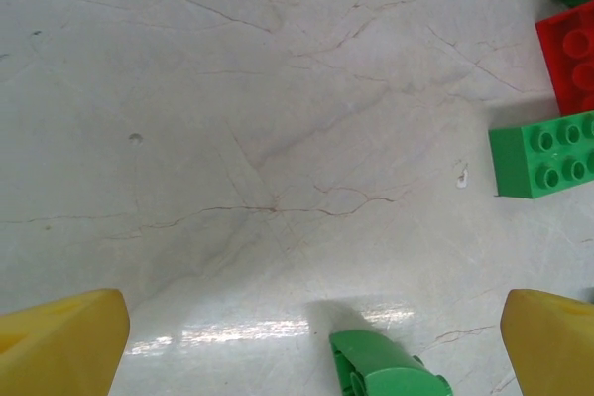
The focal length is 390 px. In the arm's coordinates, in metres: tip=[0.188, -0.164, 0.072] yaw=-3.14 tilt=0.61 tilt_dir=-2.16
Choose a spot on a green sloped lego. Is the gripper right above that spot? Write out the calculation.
Green sloped lego: at (387, 373)
Spot straight below the gripper: (259, 264)
Error right in the image: about 0.036 m
Error up in the image: about -0.033 m
Image right, in the arm's axes = (cos(yaw), sin(yaw)) = (cos(-3.14), sin(-3.14)) = (-1.000, -0.002)
Image up, in the arm's axes = (-sin(yaw), cos(yaw)) = (0.002, -1.000)
Move = error right * image right + error up * image up = 0.036 * (-1.000, -0.002) + (-0.033) * (0.002, -1.000) = (-0.036, 0.033) m
Goal = tip + move = (0.188, -0.164) + (-0.036, 0.033) = (0.152, -0.131) m
Distance to move = sqrt((-0.036)^2 + 0.033^2) = 0.049 m
Lined up (within 0.02 m)? 0.049 >= 0.02, so no
